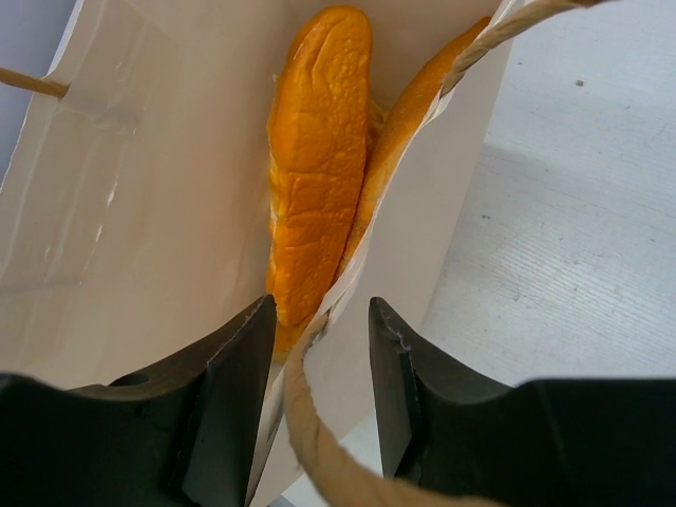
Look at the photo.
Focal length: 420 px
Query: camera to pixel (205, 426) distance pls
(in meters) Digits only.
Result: 0.07
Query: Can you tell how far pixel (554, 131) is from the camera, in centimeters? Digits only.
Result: 37
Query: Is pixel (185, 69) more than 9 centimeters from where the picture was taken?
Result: yes
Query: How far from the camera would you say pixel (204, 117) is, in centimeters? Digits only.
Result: 22
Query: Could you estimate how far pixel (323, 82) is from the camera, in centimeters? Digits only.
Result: 24
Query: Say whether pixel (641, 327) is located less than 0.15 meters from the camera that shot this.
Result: no
